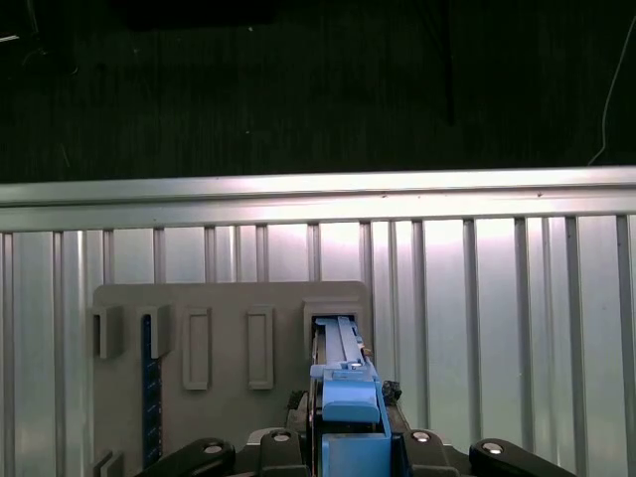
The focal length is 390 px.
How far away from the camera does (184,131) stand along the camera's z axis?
1.125 m

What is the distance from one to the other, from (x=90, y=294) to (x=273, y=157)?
34.53 inches

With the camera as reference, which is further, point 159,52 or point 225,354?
point 159,52

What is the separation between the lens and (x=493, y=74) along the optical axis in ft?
3.739

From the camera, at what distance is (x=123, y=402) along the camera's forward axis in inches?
11.37

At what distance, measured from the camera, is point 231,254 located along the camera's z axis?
299 mm

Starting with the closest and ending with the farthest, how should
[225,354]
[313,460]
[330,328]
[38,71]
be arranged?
[313,460], [330,328], [225,354], [38,71]

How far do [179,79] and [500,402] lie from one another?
115.2 cm

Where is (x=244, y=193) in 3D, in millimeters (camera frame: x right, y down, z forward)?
(-56, -38, 299)

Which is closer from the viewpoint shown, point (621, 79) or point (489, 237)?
point (489, 237)

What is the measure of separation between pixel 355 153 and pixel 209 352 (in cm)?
92.7

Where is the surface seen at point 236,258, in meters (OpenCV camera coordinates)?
(-0.063, 0.012, 0.299)

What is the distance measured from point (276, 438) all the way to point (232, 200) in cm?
21.9

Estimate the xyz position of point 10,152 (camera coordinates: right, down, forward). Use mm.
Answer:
(-889, -260, 1122)

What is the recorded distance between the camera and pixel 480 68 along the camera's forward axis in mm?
1139

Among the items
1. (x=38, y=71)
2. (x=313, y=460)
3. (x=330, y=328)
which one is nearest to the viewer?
(x=313, y=460)

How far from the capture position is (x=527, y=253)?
30.1 centimetres

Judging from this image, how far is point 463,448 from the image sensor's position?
0.971ft

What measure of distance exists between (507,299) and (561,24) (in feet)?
4.063

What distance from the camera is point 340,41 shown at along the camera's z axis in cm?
113.3

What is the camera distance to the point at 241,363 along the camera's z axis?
28.8 cm

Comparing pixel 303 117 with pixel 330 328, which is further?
pixel 303 117

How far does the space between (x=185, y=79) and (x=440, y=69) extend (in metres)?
0.740
